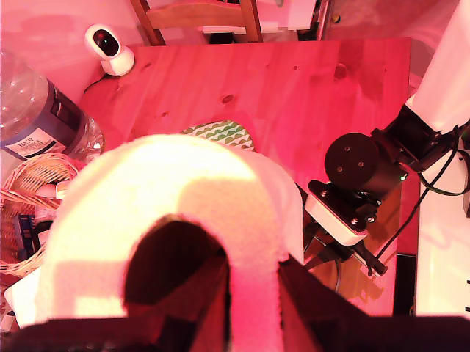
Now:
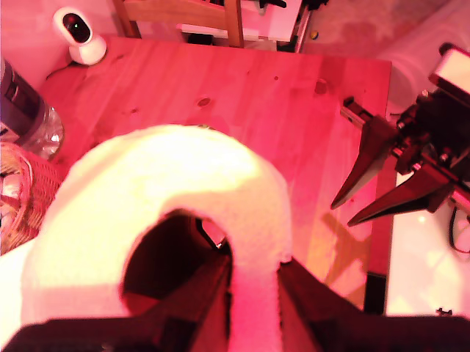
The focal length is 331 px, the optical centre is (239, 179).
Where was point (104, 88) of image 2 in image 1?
[136, 96]
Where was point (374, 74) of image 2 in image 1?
[395, 52]
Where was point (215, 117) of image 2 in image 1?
[239, 112]
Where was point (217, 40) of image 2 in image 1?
[238, 37]
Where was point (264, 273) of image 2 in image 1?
moved
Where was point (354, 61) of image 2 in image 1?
[372, 41]
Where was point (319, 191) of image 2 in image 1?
hidden
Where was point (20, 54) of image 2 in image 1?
[59, 73]
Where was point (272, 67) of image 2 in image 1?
[291, 58]
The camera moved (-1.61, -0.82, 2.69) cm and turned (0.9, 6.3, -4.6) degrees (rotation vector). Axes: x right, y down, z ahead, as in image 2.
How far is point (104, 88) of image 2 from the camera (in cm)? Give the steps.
In image 1: (136, 96)
Lens distortion: small
Without the rotation = (136, 96) rotated by (-0.9, -6.3, 4.6) degrees = (102, 88)
Disparity in x = 102 - 104 = -2 px, too small to triangulate
Estimated depth ≈ 68.1 cm
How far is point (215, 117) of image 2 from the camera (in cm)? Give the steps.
In image 1: (239, 112)
Lens distortion: small
Without the rotation = (239, 112) rotated by (-0.9, -6.3, 4.6) degrees = (208, 116)
Disparity in x = 208 - 215 = -7 px, too small to triangulate
Estimated depth ≈ 61.7 cm
